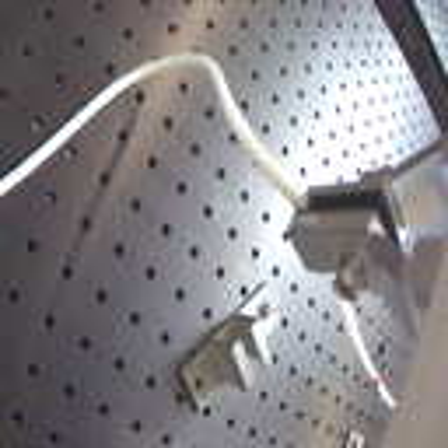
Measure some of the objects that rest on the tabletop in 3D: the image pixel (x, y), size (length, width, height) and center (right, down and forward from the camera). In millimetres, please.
- silver metal bracket: [225, 358], [93, 31, 29], [15, 67, 262] mm

